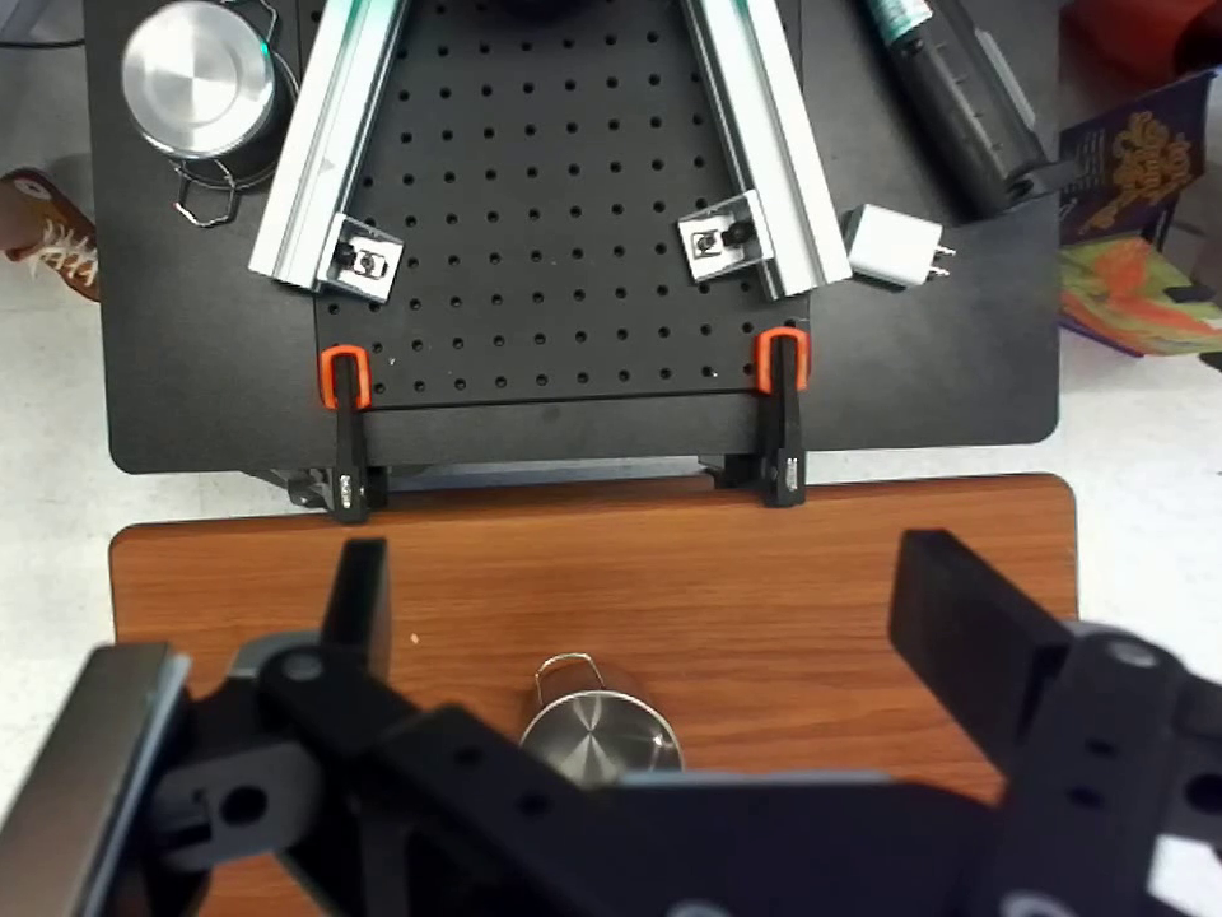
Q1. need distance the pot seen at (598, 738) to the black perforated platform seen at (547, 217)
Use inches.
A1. 12.7

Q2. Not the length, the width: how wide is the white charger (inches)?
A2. 2.2

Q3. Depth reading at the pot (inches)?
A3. 22.5

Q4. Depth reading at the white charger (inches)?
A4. 22.2

